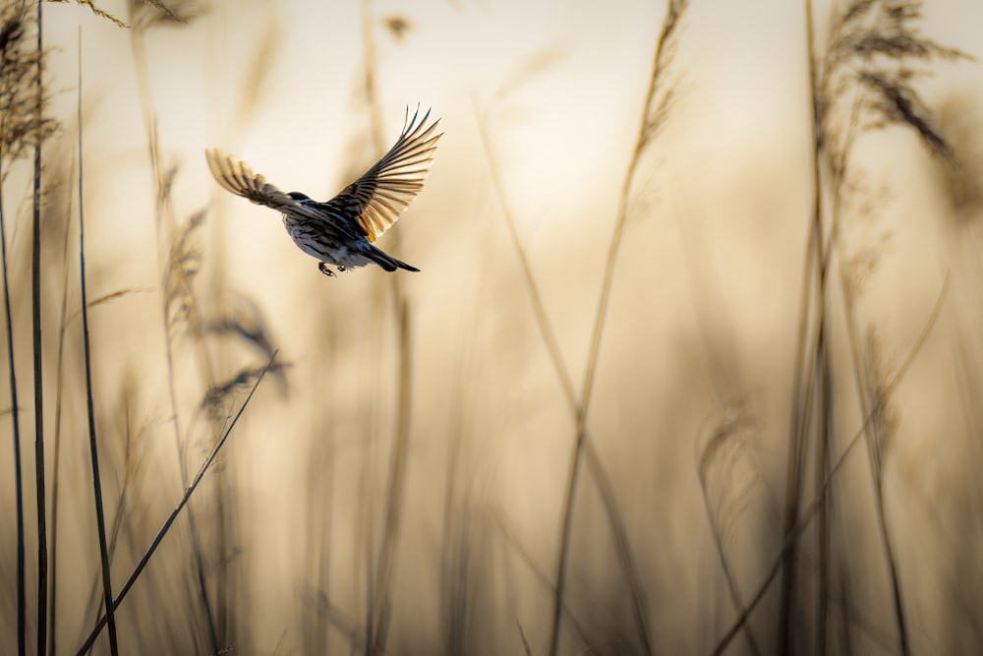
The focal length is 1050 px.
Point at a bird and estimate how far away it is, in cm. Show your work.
Location: (347, 208)
Endpoints: (223, 187), (422, 187)
Apparent size = 422 - 223 = 199 px
Real size ≈ 13.5 cm
Depth = focal length × real size / apparent size = 1050 × 13.5 / 199 = 71.2 cm
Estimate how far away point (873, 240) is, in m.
0.84
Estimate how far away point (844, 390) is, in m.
0.94
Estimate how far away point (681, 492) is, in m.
0.98
